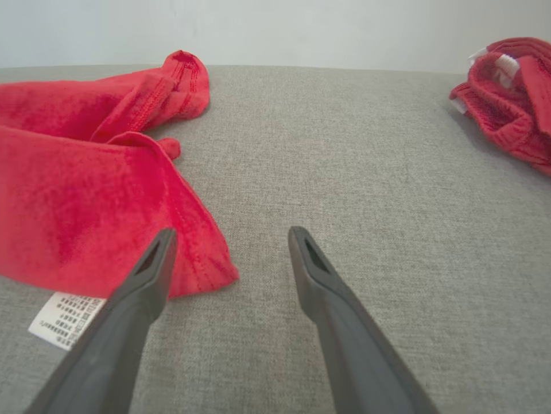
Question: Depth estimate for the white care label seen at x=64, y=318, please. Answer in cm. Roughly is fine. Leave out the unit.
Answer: 11

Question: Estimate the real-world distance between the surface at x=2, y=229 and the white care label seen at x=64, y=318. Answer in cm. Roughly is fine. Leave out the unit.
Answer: 5

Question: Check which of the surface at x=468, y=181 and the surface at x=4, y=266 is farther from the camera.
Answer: surface at x=468, y=181

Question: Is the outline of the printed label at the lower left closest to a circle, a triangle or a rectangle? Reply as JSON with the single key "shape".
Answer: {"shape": "rectangle"}

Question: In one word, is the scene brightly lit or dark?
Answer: Bright

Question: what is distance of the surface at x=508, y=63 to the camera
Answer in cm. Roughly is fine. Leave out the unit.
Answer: 23

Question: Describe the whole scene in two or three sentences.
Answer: Two dark gripper fingers reach in from the bottom edge over a grey, fabric-like surface. A bright red cloth with a printed white label lies on the left, and a crumpled or folded red fabric item with white tags sits at the upper right. A pale, plain background runs along the top.

